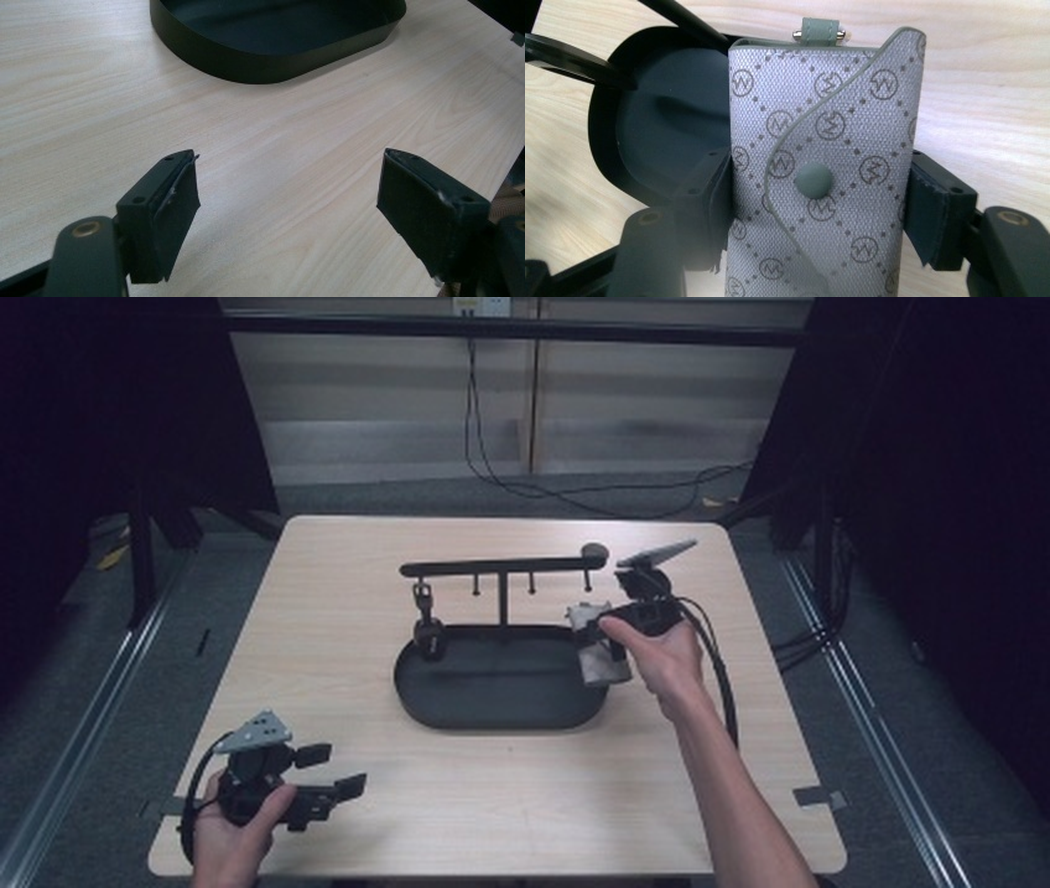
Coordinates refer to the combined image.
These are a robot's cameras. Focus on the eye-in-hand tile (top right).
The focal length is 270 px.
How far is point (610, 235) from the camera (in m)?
0.27
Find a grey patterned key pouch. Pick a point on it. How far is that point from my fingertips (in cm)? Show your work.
Where the fingertips would meet: at (808, 163), depth ≈ 11.2 cm
Grey patterned key pouch: at (822, 172), depth ≈ 7.4 cm
Ahead = object depth - fingertip depth = 7.4 - 11.2 = -3.8 cm
Right of the fingertips ≈ 0.1 cm
Down from the fingertips ≈ 0.0 cm
Total distance = sqrt(ahead^2 + right^2 + down^2) = sqrt((-3.8)^2 + 0.1^2 + 0.0^2) = 3.8 cm
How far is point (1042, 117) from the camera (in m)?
0.15
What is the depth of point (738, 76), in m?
0.07
